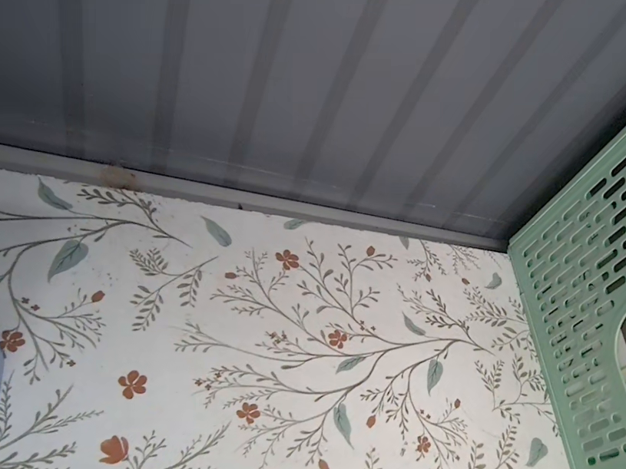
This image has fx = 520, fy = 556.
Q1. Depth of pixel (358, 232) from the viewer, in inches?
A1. 19.1 inches.

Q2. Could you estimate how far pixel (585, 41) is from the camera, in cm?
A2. 36.5 centimeters.

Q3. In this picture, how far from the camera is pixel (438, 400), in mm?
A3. 416 millimeters.

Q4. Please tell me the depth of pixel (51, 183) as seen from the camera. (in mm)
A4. 422 millimeters.

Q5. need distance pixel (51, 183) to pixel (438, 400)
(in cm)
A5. 32.4 centimeters.

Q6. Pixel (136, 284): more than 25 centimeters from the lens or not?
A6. Yes.

